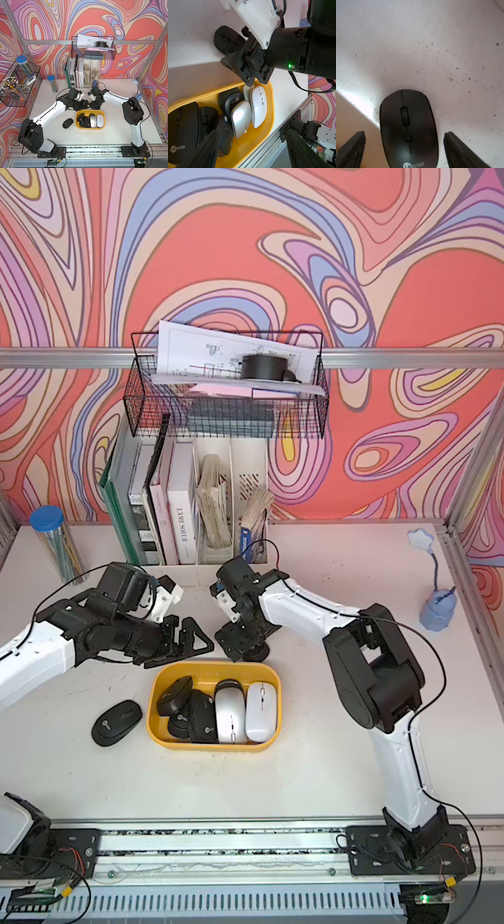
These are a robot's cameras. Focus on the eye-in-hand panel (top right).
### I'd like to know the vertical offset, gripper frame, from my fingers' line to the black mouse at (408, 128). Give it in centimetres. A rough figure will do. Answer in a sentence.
In the wrist view, the vertical jog that puts the tool tip in line with the black mouse at (408, 128) is 1 centimeter up.

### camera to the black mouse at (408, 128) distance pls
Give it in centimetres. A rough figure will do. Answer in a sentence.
From the look of it, the black mouse at (408, 128) is 9 centimeters from the camera.

